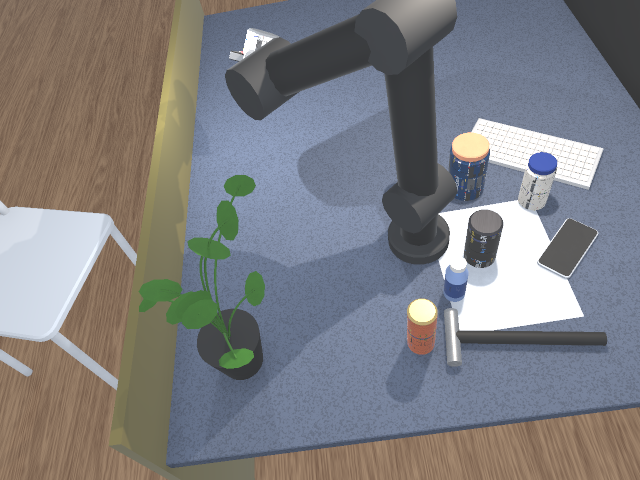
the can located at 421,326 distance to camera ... 90.0 centimeters
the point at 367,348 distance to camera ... 102.4 centimeters
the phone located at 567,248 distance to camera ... 108.3 centimeters
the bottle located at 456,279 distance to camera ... 99.1 centimeters
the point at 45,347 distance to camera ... 193.5 centimeters
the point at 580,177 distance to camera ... 117.5 centimeters
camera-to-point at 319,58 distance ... 81.2 centimeters
